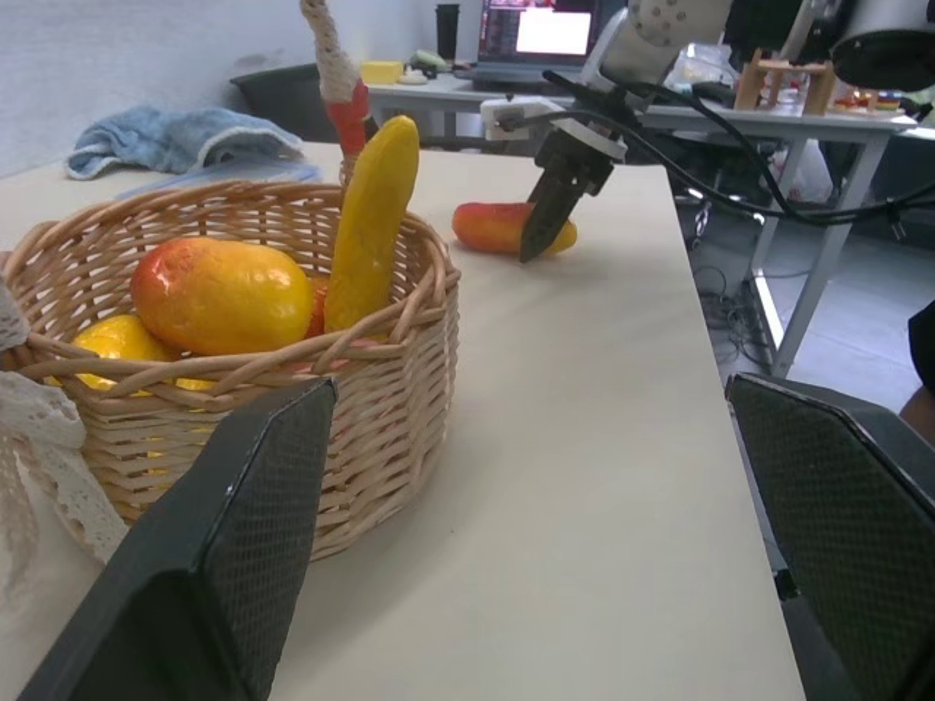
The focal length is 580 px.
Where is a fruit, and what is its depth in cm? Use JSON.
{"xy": [215, 298], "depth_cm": 25.2}
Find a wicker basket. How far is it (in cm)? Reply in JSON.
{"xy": [69, 270], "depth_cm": 27.5}
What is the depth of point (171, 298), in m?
0.251
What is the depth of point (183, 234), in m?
0.327
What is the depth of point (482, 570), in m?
0.240
